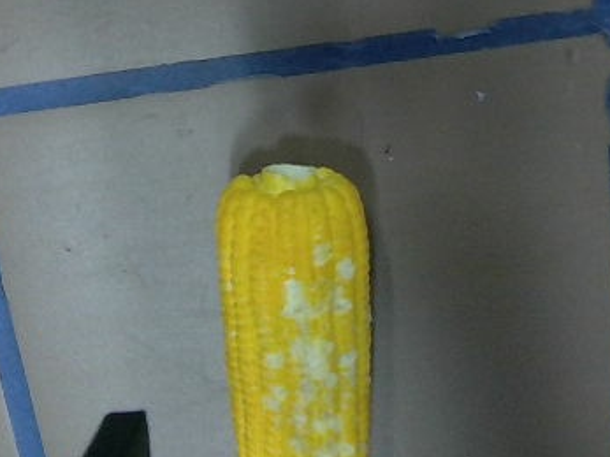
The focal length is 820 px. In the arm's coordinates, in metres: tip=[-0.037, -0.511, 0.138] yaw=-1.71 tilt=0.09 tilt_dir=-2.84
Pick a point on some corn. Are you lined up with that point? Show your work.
Corn: pixel (294, 248)
Spot straight below the gripper: (356, 251)
Offset right in the picture ≈ -0.020 m
Offset up in the picture ≈ 0.003 m
Picture right, in the arm's axes = (cos(yaw), sin(yaw)) = (cos(-1.71), sin(-1.71)) = (-0.139, -0.990)
Picture up, in the arm's axes = (-sin(yaw), cos(yaw)) = (0.990, -0.139)
Move = offset right × picture right + offset up × picture up = -0.020 × (-0.139, -0.990) + 0.003 × (0.990, -0.139) = (0.006, 0.019) m
Goal = tip + move = (-0.037, -0.511) + (0.006, 0.019) = (-0.031, -0.492) m
Distance to move = √(0.006² + 0.019²) = 0.01992 m
Lined up (within 0.02 m)? 0.01992 < 0.02, so yes
